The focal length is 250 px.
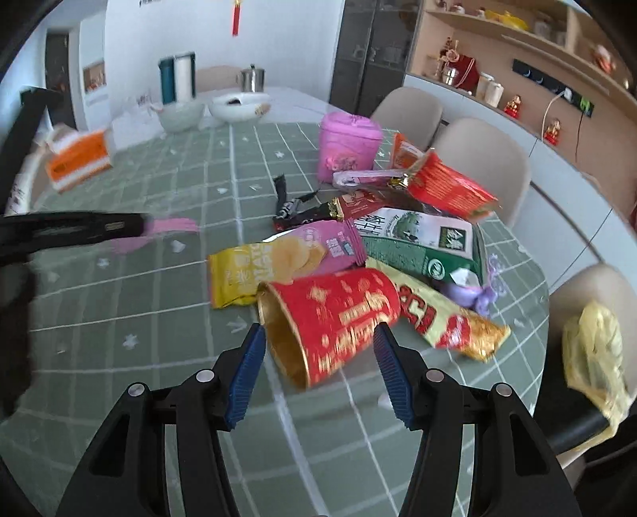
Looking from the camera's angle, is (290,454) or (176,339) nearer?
(290,454)

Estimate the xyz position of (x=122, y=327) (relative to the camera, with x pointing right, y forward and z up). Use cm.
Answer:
(-17.4, 16.1, -5.3)

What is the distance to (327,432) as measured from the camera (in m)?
0.141

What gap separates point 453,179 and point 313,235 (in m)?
0.136

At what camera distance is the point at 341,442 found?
0.450 ft

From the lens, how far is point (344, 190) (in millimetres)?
297

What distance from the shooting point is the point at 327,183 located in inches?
13.32

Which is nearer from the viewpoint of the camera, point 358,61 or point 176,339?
point 176,339

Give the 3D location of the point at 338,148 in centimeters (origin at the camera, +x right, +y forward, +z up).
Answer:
(2.4, 28.7, 15.1)

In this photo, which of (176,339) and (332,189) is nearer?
(176,339)

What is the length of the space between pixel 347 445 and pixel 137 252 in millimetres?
270

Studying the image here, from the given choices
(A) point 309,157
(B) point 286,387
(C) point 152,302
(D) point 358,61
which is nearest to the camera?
(B) point 286,387

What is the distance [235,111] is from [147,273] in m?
0.407

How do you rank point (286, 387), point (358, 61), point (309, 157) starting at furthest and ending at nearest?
point (358, 61) → point (309, 157) → point (286, 387)

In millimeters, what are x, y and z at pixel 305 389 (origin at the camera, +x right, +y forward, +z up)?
(-10, 160, -87)

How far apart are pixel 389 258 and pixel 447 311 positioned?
0.071 metres

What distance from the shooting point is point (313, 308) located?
13.5 cm

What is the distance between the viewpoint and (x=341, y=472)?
122 millimetres

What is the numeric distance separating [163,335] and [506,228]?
522mm

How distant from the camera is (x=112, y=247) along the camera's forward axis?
0.212 meters

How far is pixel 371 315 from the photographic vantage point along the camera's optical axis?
153 millimetres

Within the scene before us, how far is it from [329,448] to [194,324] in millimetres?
140

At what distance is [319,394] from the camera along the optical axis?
0.159 m
